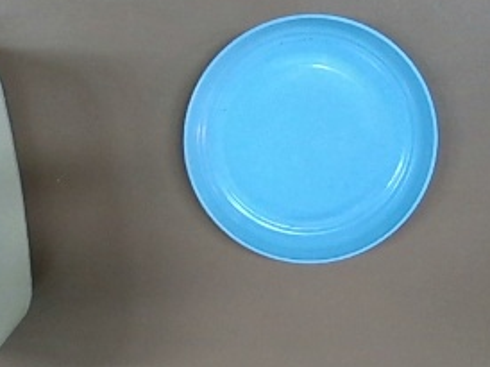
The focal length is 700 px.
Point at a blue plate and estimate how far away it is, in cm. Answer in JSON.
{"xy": [310, 119], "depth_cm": 55.4}
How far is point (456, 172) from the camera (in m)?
0.566
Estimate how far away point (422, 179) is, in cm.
54.8
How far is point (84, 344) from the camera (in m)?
0.608
